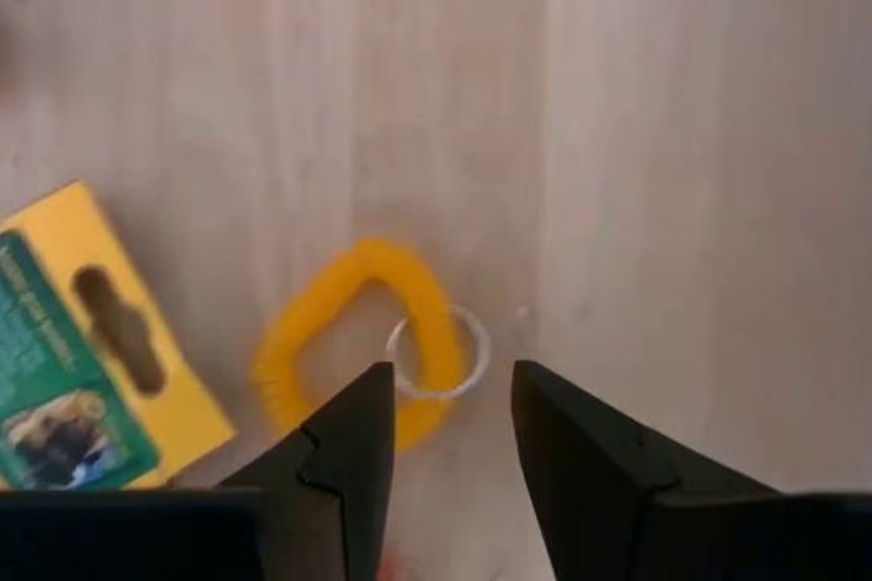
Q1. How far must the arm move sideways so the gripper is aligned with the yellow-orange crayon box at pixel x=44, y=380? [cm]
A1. left 9.1 centimetres

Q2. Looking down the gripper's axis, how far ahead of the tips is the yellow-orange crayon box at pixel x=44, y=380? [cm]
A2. 0.6 centimetres

